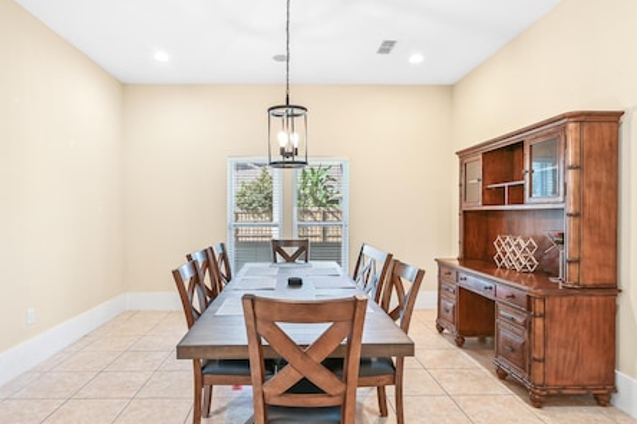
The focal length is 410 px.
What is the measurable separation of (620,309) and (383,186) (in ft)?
9.75

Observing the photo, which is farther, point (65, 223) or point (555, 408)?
point (65, 223)

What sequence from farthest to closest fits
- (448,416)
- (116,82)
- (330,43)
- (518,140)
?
(116,82) → (330,43) → (518,140) → (448,416)

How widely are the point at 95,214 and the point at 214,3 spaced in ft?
8.77

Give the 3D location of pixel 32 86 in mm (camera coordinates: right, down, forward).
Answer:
(-2457, -1070, 3328)

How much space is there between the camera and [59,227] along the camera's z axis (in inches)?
146

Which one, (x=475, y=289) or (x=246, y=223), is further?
(x=246, y=223)

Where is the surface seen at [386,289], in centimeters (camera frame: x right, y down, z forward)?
(44, 51, 272)

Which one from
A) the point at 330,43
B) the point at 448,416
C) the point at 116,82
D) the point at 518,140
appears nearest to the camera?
the point at 448,416

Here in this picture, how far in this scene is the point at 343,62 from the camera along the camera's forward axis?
14.8 feet

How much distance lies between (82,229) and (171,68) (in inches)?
80.0

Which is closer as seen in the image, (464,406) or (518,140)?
(464,406)

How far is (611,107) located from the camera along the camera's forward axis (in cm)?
289

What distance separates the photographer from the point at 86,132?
4223mm

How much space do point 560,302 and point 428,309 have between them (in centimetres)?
265

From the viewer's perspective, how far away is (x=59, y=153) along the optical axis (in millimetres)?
3719

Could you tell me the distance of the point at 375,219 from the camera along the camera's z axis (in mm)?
5361

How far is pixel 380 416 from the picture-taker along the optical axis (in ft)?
8.54

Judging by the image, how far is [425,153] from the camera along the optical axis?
5397mm

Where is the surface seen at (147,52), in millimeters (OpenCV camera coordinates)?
(-1783, -1648, 4091)

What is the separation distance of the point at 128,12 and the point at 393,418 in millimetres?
3674

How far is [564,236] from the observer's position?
9.39 feet

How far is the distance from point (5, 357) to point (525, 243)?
4260 millimetres
